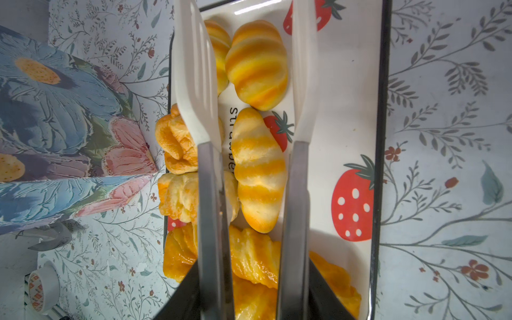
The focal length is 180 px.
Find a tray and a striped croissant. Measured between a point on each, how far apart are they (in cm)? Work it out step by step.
Tray: pixel (352, 111), depth ≈ 18.1 cm
Striped croissant: pixel (259, 168), depth ≈ 18.3 cm
Offset in the image plane ≈ 10.9 cm
Depth offset = 18.3 - 18.1 = 0.2 cm
Distance = √(offset in the image plane² + depth offset²) = √(10.9² + 0.2²) = 10.9 cm
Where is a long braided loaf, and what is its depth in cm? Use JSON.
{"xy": [249, 263], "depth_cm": 18.7}
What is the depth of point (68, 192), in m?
0.208
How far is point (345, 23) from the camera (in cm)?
18.3
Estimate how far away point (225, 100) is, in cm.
24.1
